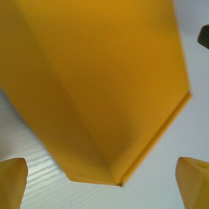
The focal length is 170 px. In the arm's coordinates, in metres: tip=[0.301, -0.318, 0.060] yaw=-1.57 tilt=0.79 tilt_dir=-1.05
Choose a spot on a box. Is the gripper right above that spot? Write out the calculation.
Box: at (87, 76)
Where the gripper would land: (97, 166)
Error right in the picture ≈ -0.010 m
Error up in the picture ≈ 0.048 m
Picture right, in the arm's axes = (cos(yaw), sin(yaw)) = (cos(-1.57), sin(-1.57)) = (0.001, -1.000)
Picture up, in the arm's axes = (-sin(yaw), cos(yaw)) = (1.000, 0.001)
Move = error right × picture right + error up × picture up = -0.010 × (0.001, -1.000) + 0.048 × (1.000, 0.001) = (0.048, 0.010) m
New position = tip + move = (0.301, -0.318) + (0.048, 0.010) = (0.349, -0.308) m
Distance to move = √(0.048² + 0.010²) = 0.049 m
Lined up (within 0.02 m)? 0.049 ≥ 0.02, so no
